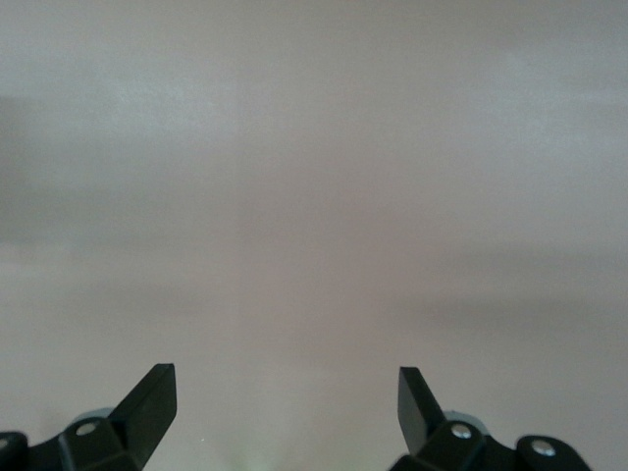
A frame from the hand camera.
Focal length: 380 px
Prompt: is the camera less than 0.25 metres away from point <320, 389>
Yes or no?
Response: no

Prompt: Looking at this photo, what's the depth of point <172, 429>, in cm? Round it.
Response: roughly 64 centimetres

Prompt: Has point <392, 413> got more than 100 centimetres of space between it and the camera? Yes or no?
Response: no

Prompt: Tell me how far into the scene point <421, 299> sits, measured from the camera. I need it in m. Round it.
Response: roughly 0.56 metres

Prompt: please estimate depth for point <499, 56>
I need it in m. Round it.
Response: roughly 0.48 metres

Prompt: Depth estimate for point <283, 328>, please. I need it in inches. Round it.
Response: roughly 23 inches

